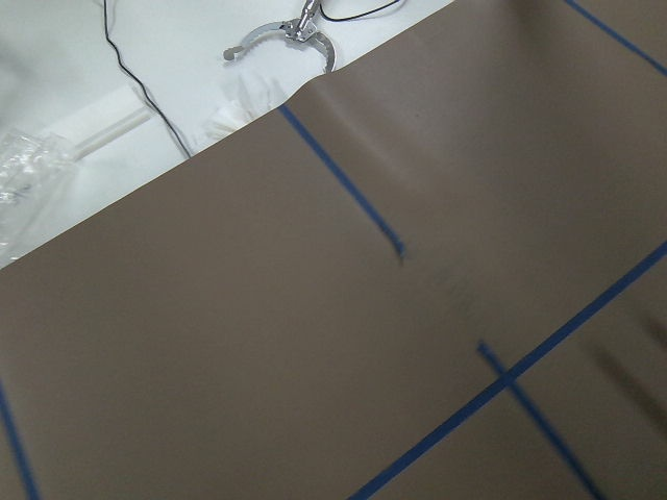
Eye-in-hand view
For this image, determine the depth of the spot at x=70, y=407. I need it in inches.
Approximately 18 inches.
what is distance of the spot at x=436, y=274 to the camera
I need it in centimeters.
50 centimeters.
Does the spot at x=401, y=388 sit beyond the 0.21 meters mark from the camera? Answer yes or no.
Yes.
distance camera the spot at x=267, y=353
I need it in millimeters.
Looks like 471 millimeters.
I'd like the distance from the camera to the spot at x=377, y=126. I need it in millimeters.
575 millimeters from the camera.
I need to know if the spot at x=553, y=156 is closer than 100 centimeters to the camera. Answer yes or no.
Yes.
